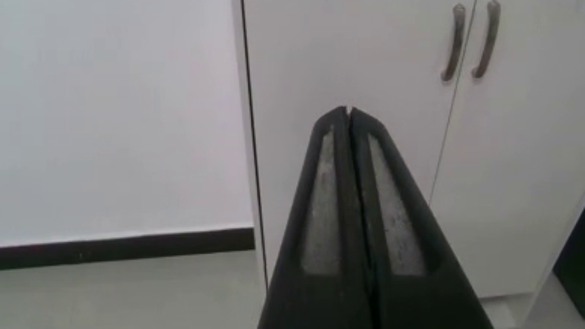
Give me the depth of the spot at <190, 266>.
Options: 104.3 cm | 199.4 cm
Answer:
104.3 cm
Give me the depth of the spot at <90, 167>.
Options: 89.3 cm | 43.3 cm | 21.0 cm
Answer:
89.3 cm
Give me the depth of the spot at <221, 229>.
Options: 52.5 cm | 102.9 cm | 26.7 cm | 202.0 cm
Answer:
102.9 cm
